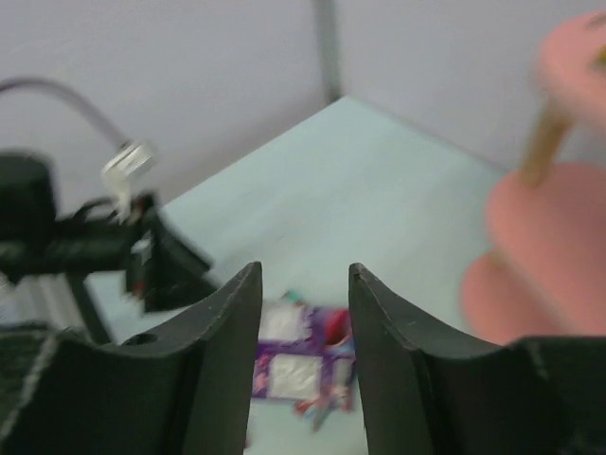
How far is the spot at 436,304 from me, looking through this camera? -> Roughly 533 mm
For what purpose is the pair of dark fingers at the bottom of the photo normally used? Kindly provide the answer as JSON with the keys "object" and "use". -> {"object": "gripper fingers", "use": "grasping and holding objects"}
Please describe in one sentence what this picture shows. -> The picture is a blurry view past two dark gripper fingers towards a pale surface bearing small purple, white and red items, with a black robotic device on the left and a pink tiered object on the right.
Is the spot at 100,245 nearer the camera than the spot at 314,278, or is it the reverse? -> The spot at 100,245
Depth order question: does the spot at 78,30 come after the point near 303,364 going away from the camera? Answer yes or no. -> Yes
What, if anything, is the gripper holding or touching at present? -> The gripper does not appear to be holding or touching anything.
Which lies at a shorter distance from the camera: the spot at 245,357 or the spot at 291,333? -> The spot at 245,357
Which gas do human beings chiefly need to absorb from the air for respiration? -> Human beings chiefly need to absorb oxygen.
